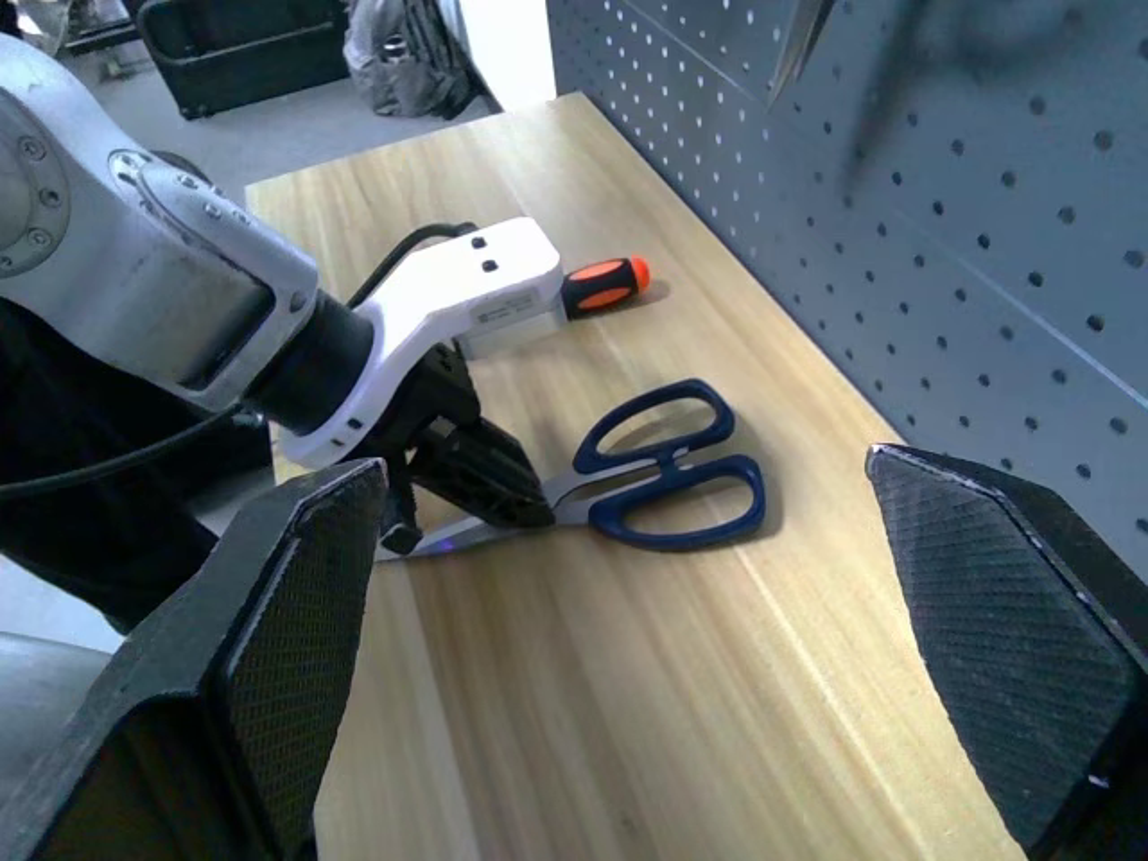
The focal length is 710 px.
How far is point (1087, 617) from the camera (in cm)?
6.3
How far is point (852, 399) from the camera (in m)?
0.36
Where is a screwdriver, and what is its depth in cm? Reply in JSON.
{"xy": [596, 287], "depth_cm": 41.8}
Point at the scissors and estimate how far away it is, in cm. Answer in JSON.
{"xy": [607, 510], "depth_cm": 32.7}
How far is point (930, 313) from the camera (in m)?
0.31
